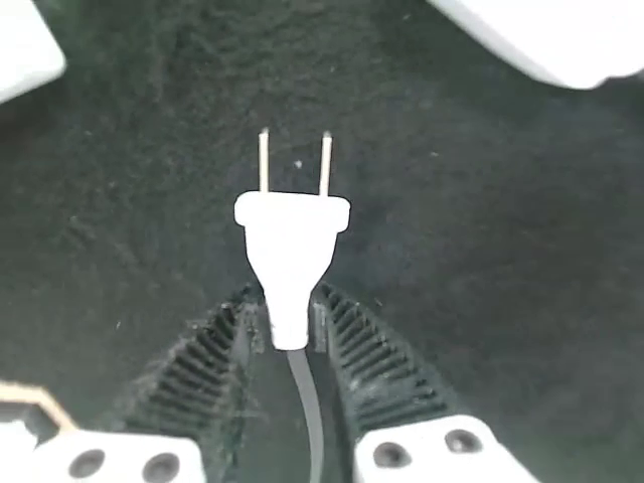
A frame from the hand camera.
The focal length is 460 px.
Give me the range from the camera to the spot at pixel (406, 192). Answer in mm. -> 125mm.
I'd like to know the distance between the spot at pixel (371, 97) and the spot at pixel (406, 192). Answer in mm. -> 27mm.
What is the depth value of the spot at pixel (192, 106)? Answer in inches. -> 4.4in.
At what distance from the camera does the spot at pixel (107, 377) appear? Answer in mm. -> 143mm.
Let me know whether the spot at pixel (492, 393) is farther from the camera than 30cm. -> Nope.
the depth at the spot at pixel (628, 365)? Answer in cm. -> 15.5cm.
